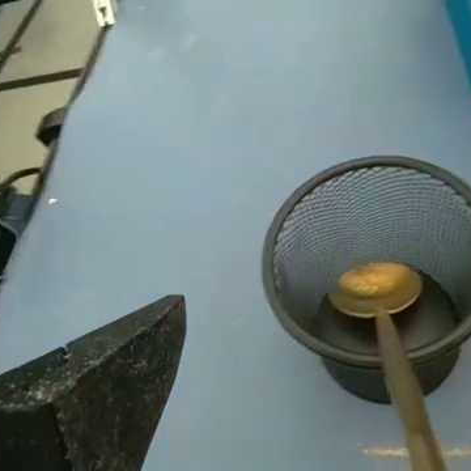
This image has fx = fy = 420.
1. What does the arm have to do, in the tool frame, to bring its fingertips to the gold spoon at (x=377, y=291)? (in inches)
Shift 1.2 inches right, 1.9 inches down and 4.0 inches forward.
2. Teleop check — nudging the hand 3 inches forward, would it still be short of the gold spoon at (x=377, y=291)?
Yes
